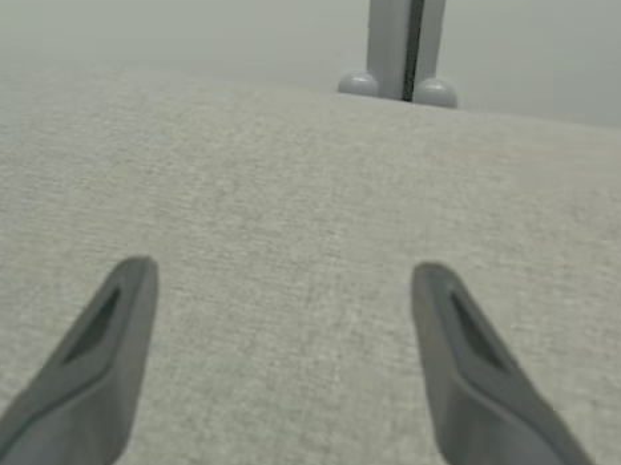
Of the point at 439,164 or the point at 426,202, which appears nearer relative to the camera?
the point at 426,202

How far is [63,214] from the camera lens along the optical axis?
0.226 metres

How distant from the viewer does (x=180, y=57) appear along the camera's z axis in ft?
2.143

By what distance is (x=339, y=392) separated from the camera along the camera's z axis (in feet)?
0.541

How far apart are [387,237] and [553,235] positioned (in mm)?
57

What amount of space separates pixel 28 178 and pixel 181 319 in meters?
0.104

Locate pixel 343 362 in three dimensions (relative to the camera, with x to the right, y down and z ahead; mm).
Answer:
(9, 34, 173)

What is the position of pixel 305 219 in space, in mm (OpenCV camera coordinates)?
(-2, -5, 226)

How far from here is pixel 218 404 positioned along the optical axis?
0.162 meters

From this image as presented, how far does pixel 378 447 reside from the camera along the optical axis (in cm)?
15.3

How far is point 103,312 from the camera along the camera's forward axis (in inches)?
3.59

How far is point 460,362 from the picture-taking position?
86mm

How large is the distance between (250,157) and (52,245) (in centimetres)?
8.7

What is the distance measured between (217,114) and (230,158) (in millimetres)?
48

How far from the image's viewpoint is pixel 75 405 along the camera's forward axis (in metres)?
0.076

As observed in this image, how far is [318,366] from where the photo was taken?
0.172 m

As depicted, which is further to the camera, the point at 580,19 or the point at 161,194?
the point at 580,19

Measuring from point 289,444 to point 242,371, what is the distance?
2.5 cm

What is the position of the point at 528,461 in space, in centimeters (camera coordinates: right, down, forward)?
(2.5, 2.6, 7.3)

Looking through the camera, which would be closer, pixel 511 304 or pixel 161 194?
pixel 511 304

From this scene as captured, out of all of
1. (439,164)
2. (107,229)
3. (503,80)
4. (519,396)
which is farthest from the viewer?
(503,80)

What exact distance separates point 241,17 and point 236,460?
1.741 ft

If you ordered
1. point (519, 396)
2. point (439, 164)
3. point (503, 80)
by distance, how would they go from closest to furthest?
point (519, 396) → point (439, 164) → point (503, 80)
